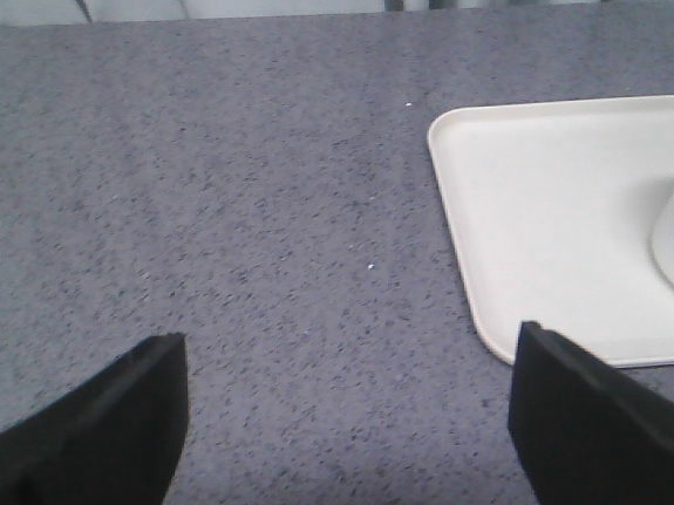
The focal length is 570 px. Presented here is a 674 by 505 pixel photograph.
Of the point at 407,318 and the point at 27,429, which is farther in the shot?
the point at 407,318

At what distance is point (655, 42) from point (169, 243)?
17.49 inches

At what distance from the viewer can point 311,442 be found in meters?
0.300

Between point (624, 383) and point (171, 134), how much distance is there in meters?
0.412

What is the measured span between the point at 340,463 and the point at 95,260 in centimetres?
20.2

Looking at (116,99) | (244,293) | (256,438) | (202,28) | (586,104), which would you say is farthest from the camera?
(202,28)

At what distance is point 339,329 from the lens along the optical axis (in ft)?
1.109

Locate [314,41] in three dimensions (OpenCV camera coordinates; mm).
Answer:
(-20, -190, 515)

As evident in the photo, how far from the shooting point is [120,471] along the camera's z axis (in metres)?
0.085

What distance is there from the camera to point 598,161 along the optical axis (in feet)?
1.351

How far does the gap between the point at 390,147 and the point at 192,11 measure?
0.254 metres

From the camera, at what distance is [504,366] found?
321 millimetres

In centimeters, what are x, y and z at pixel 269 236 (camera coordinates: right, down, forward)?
(-4.5, -1.1, 38.2)

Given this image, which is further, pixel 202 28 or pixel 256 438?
pixel 202 28

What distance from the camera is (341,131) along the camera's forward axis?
441 millimetres

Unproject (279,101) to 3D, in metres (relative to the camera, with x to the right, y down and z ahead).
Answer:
(-0.047, -0.123, 0.465)

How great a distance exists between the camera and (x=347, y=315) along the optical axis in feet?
1.127

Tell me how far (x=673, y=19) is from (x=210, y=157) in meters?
0.436

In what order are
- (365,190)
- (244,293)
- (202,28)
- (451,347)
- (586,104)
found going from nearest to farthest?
(451,347)
(244,293)
(365,190)
(586,104)
(202,28)

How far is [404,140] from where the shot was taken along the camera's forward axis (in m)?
0.434

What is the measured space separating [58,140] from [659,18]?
20.86 inches

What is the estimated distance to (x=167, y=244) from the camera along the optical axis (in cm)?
38.0
